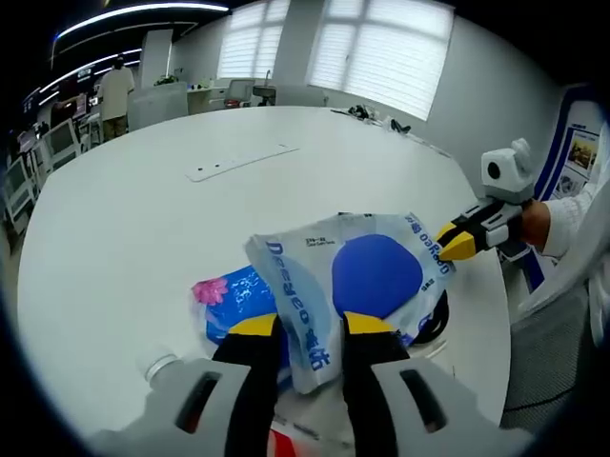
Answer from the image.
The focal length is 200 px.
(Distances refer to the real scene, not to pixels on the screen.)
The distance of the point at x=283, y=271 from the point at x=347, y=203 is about 22.5 cm.
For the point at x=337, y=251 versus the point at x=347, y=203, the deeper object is the point at x=347, y=203.
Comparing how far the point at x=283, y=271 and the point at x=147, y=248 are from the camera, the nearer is the point at x=283, y=271.
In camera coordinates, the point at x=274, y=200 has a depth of 29.1 cm.
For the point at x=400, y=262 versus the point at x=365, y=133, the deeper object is the point at x=365, y=133.
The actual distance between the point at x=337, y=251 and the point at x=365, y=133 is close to 86.7 cm.
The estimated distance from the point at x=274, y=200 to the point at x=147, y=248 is 18.9 cm.
